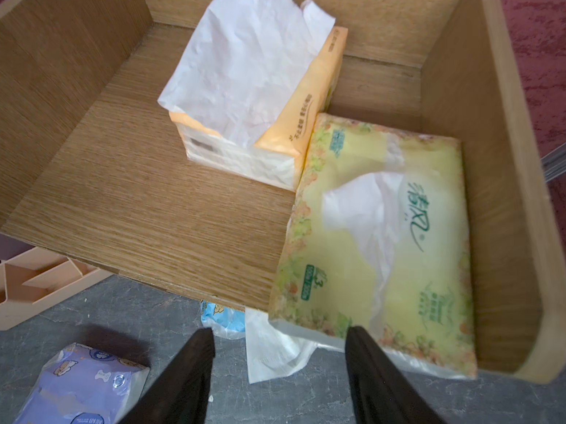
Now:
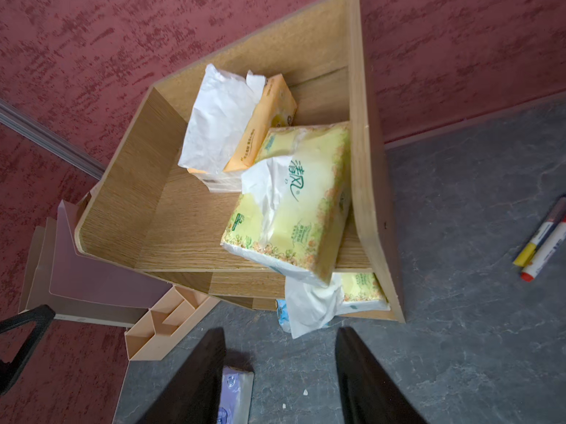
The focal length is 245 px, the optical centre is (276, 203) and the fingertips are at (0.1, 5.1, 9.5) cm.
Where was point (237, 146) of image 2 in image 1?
[282, 113]
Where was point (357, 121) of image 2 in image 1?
[530, 183]
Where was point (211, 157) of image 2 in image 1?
[230, 112]
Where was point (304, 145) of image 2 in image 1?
[412, 161]
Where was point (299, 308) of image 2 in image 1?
[263, 340]
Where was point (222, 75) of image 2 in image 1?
out of view
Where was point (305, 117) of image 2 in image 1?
[343, 105]
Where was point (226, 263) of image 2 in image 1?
[196, 281]
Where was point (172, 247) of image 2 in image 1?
[92, 220]
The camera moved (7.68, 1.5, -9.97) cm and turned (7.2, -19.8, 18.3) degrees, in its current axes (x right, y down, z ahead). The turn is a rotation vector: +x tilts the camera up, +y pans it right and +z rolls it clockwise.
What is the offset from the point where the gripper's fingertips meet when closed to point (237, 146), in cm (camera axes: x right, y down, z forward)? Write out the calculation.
In image 1: (282, 113)
Lens distortion: small
With the camera's turn undone = (282, 113) rotated by (-7.2, 19.8, -18.3) degrees = (342, 132)
Parallax in x = 342 − 237 = 105 px
Pixels from centre = 342 − 276 = 66 px
Depth = (focal length × move right − pixels from centre × move ahead) ÷ parallax = (245 × 7.68 − 66 × (-9.97)) ÷ 105 = (1881.6 − (-658.02)) ÷ 105 = 2539.62 ÷ 105 = 24.2 cm
Right of the camera ≈ -3.8 cm
Down from the camera ≈ -5.2 cm
From the fingertips = (right, down, depth) − fingertips = (-3.8, -5.2, 24.2) − (0.1, 5.1, 9.5) = (-3.9, -10.3, 14.7) cm
If I closed now, would that point be between the fingertips? no
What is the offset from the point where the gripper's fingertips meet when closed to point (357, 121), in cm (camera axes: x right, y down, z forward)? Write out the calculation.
In image 1: (530, 183)
Lens distortion: small
With the camera's turn undone = (530, 183) rotated by (-7.2, 19.8, -18.3) degrees = (768, 65)
Parallax in x = 768 − 357 = 411 px
Pixels from centre = 768 − 276 = 492 px
Depth = (focal length × move right − pixels from centre × move ahead) ÷ parallax = (245 × 7.68 − 492 × (-9.97)) ÷ 411 = (1881.6 − (-4905.24)) ÷ 411 = 6786.84 ÷ 411 = 16.5 cm
Right of the camera ≈ 5.5 cm
Down from the camera ≈ -5.2 cm
From the fingertips = (right, down, depth) − fingertips = (5.5, -5.2, 16.5) − (0.1, 5.1, 9.5) = (5.4, -10.3, 7.0) cm
If I closed now, would that point be between the fingertips? no
